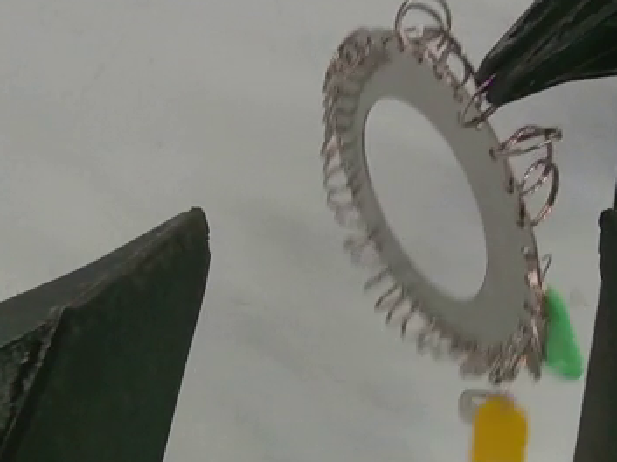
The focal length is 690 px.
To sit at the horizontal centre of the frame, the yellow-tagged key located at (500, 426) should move left.
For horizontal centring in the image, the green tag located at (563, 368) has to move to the left.
